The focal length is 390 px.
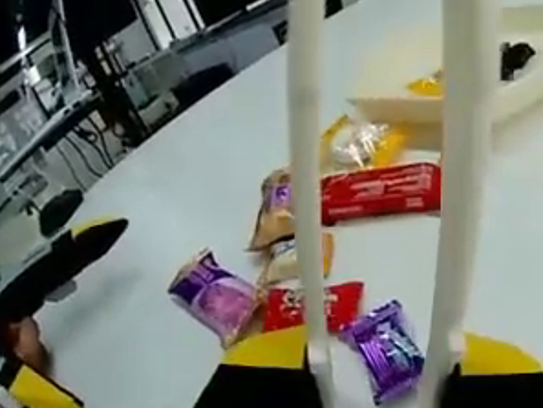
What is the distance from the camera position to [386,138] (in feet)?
0.808

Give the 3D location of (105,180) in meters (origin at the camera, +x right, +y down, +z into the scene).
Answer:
(-0.280, -0.031, 0.601)

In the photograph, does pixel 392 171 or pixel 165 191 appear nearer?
pixel 392 171

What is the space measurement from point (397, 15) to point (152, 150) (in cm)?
46.7

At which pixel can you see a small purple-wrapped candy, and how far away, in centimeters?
(386, 348), 13.4 centimeters

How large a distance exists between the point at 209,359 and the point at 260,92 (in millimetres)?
432

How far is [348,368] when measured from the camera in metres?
0.147

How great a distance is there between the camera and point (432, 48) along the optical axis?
0.340 metres

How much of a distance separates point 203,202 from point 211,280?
13.7 centimetres

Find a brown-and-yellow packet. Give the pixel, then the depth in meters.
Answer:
(275, 214), 0.236 meters

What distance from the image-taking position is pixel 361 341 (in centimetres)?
14.3

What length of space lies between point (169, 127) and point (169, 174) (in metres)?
0.241

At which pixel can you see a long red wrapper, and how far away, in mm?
(381, 191), 202 mm

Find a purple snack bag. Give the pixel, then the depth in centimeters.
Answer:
(216, 295), 19.9 centimeters

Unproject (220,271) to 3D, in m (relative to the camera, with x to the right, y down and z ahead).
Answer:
(-0.030, 0.038, 0.218)

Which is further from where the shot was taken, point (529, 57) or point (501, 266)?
point (529, 57)

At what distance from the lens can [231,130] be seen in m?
0.464

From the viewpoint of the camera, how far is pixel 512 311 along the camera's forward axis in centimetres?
12.4

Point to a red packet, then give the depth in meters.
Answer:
(340, 306), 0.168 meters

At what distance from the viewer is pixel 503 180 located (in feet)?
0.583

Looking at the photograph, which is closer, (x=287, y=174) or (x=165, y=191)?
(x=287, y=174)

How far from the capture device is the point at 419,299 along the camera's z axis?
0.154 meters
